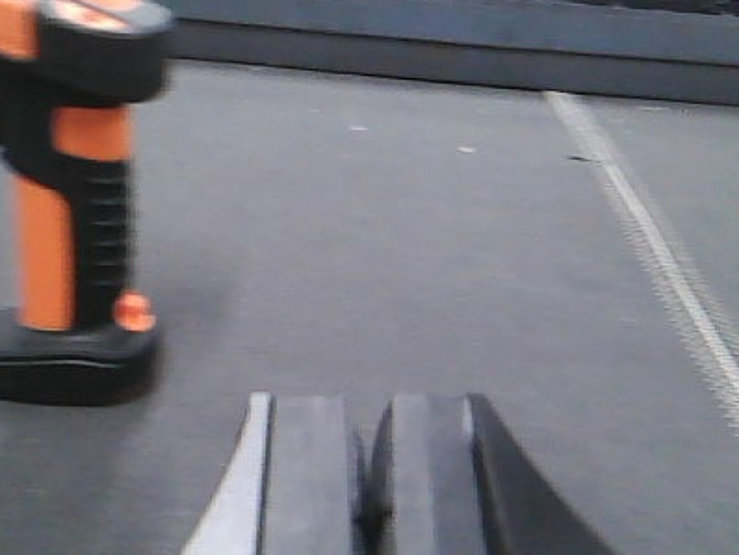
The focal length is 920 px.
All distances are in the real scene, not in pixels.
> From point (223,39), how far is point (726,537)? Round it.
Approximately 68 cm.
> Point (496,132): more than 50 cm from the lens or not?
Yes.
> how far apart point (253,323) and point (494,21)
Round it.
Approximately 52 cm.
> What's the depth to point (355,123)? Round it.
Approximately 75 cm.
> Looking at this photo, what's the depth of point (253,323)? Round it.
Approximately 45 cm.
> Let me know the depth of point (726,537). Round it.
Approximately 34 cm.
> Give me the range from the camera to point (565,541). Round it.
Approximately 9 cm.
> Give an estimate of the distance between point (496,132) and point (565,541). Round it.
Approximately 69 cm.
